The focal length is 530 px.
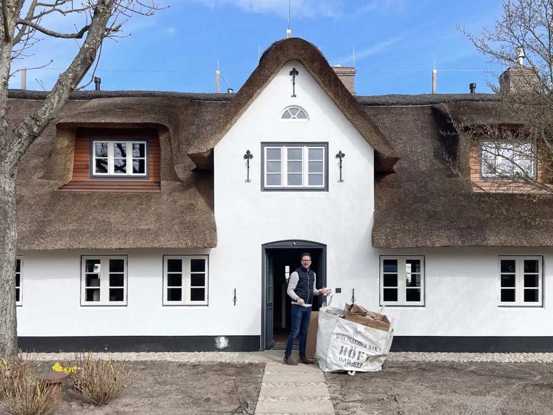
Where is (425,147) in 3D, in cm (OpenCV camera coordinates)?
(325, -131, 1157)

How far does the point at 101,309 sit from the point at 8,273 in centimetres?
288

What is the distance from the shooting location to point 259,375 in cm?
825

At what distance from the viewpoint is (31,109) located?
12.6m

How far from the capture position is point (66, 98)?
7.89 meters

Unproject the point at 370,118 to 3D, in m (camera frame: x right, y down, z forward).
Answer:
(1.80, -1.70, 10.14)

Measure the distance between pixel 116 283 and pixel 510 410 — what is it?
23.9 ft

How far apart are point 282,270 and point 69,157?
236 inches

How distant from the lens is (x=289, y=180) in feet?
34.1

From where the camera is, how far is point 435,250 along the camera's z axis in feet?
33.9

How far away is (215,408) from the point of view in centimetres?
657

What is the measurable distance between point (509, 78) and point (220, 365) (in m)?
6.90

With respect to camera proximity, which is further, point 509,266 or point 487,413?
point 509,266

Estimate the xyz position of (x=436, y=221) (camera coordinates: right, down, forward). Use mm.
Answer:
(3017, 263, 9988)

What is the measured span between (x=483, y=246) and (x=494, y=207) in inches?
32.7

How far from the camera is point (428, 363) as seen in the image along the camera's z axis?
9222 mm

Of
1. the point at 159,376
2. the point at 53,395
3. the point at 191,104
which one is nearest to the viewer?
the point at 53,395

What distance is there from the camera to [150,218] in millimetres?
10021

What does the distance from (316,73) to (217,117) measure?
301 centimetres

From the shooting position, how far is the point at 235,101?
10.2 metres

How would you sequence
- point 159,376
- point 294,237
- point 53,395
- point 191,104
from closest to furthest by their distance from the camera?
point 53,395, point 159,376, point 294,237, point 191,104

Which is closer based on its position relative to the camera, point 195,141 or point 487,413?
point 487,413

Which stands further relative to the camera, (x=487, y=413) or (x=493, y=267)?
(x=493, y=267)
